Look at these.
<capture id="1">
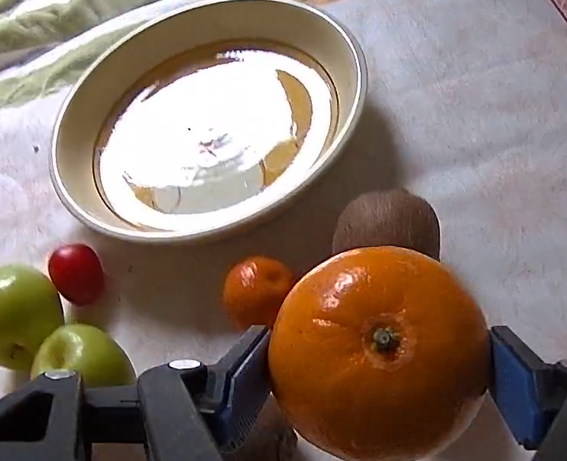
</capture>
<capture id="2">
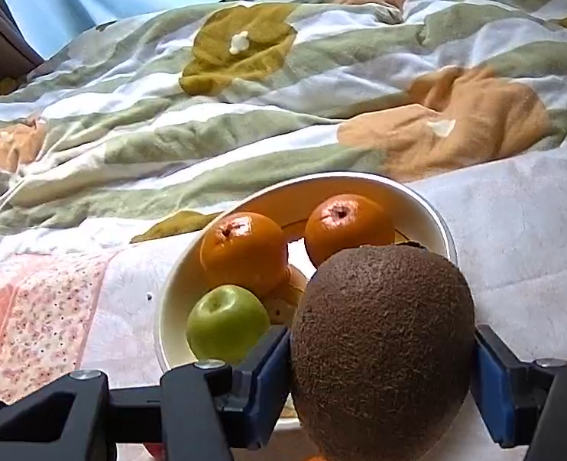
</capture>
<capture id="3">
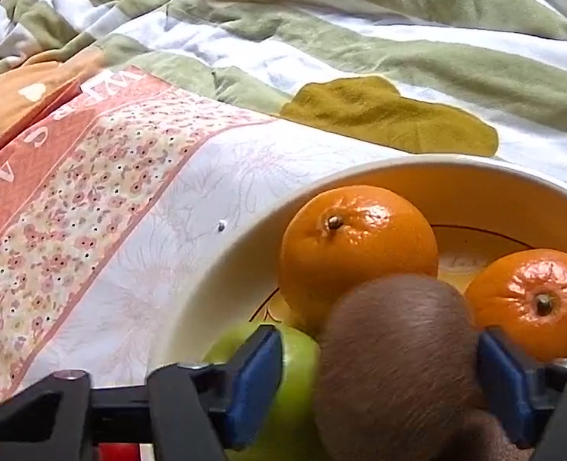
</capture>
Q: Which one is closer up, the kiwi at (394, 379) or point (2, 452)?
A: point (2, 452)
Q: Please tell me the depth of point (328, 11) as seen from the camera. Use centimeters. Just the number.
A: 75.4
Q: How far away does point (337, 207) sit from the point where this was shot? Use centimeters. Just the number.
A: 21.3
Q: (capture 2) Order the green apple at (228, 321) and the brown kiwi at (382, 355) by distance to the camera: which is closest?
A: brown kiwi
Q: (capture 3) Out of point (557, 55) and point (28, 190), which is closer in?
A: point (28, 190)
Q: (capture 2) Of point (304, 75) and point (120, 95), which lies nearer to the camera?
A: point (304, 75)
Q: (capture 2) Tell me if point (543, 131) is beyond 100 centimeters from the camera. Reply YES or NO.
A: NO
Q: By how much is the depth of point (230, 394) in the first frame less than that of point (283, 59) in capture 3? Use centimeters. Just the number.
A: 61.8
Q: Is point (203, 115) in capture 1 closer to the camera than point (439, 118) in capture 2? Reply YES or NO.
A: YES
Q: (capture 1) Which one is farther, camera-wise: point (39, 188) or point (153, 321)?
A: point (39, 188)
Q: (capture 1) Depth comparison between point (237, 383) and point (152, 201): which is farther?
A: point (152, 201)
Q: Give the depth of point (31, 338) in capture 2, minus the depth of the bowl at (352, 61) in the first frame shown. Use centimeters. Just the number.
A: 14.5
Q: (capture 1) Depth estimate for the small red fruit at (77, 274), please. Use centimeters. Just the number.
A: 30.2
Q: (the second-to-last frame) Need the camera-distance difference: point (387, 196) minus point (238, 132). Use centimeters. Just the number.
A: -51.3
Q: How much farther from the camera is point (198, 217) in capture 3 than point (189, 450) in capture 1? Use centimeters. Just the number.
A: 24.2
